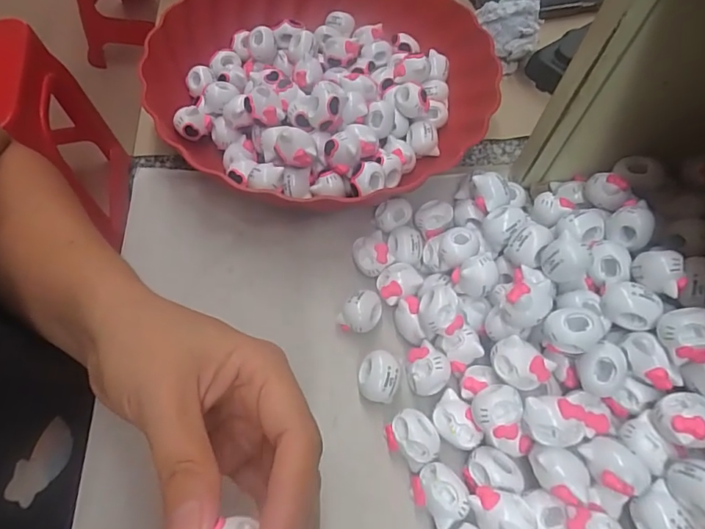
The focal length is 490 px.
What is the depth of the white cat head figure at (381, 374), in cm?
26.0
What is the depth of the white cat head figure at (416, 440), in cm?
24.3
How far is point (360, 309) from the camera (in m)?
0.271
